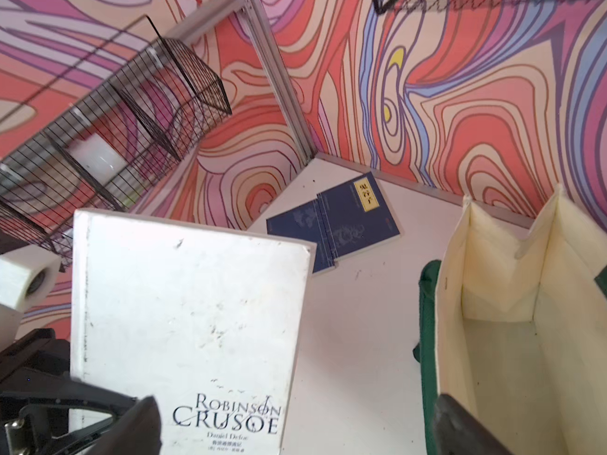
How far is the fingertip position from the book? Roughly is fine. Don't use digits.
One hundred fifty millimetres.

